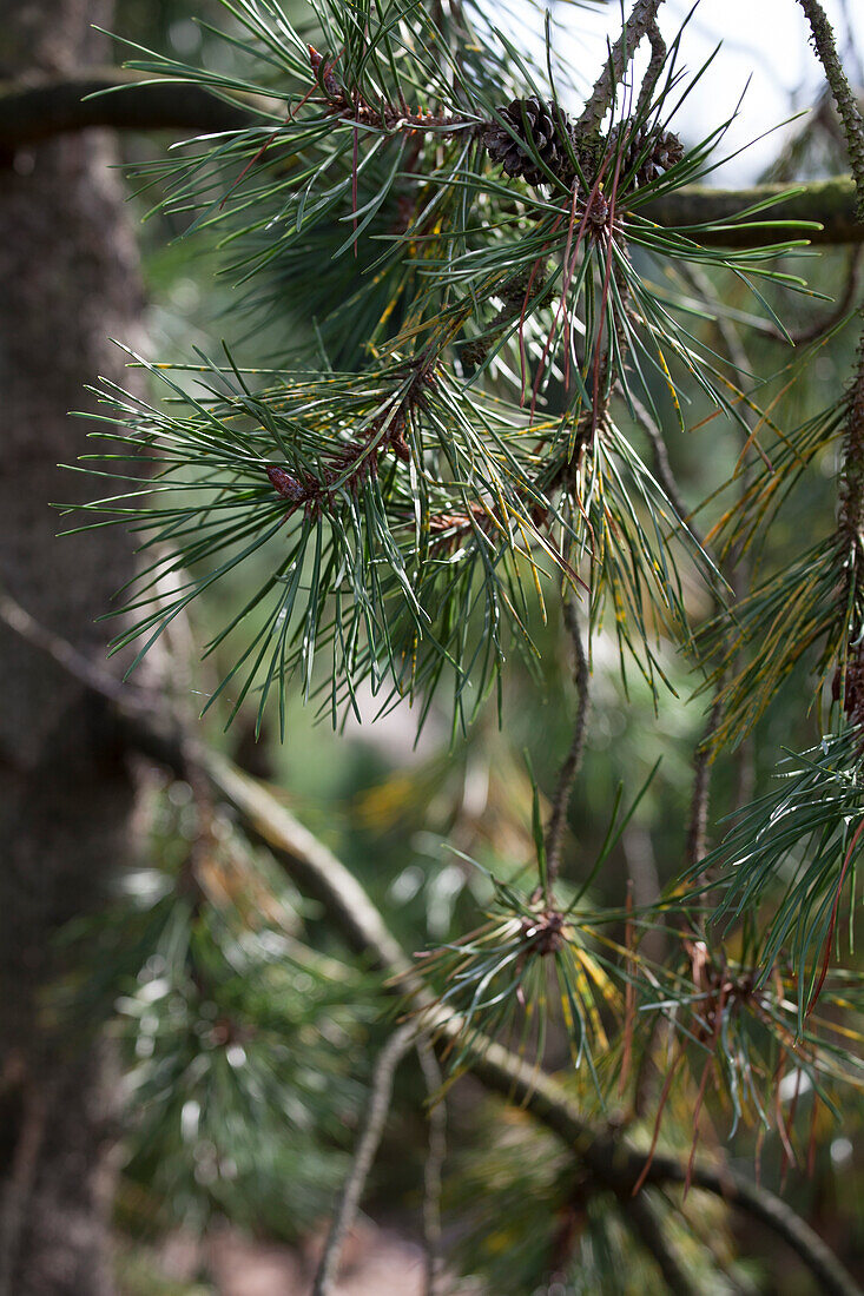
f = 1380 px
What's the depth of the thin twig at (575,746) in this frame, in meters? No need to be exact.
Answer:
0.62 m
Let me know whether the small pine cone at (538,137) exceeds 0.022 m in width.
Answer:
Yes
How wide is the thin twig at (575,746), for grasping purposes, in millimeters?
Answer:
6 mm
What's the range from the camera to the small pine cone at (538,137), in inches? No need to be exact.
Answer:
21 in
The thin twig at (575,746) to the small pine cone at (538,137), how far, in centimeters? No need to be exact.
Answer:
26 cm
